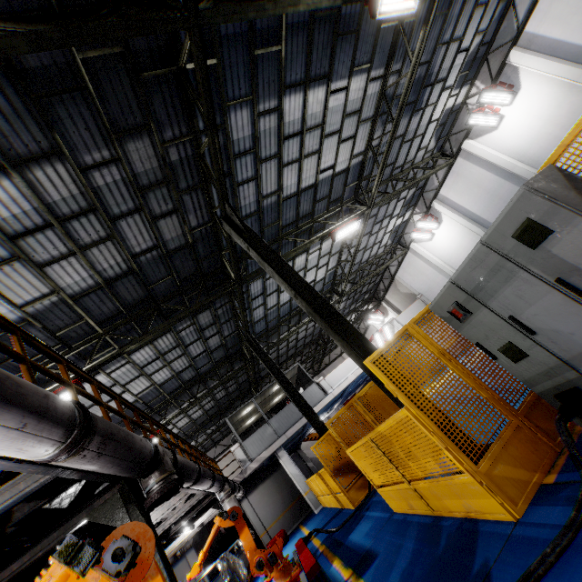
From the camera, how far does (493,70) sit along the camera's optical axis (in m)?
13.9

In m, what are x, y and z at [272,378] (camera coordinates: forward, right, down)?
(26.30, -1.68, 7.93)

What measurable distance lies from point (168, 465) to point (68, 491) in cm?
218

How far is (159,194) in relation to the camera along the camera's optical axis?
7.95m

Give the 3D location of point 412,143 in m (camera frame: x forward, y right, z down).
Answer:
(14.85, 6.20, -7.54)

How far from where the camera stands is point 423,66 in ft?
38.1

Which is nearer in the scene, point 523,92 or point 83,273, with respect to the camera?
point 83,273

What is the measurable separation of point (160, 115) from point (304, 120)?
4613mm

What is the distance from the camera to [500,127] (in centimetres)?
1479

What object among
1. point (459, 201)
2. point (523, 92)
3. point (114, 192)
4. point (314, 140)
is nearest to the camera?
point (114, 192)

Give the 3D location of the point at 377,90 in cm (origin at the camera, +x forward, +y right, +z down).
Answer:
(1082, 323, -746)

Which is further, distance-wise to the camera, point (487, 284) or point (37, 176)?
point (37, 176)

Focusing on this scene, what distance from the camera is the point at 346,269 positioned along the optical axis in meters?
20.5

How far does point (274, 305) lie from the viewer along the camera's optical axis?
55.3 feet

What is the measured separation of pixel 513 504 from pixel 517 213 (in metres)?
3.12

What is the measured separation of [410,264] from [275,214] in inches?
635

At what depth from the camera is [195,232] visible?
31.6 feet

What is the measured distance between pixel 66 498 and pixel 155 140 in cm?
759

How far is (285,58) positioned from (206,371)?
14.9 metres

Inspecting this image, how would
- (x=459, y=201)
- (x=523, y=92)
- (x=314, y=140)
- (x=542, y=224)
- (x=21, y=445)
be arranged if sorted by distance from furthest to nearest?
1. (x=459, y=201)
2. (x=523, y=92)
3. (x=314, y=140)
4. (x=542, y=224)
5. (x=21, y=445)

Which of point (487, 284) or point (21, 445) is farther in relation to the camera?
point (487, 284)

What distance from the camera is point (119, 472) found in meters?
3.62

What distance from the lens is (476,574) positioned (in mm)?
2961
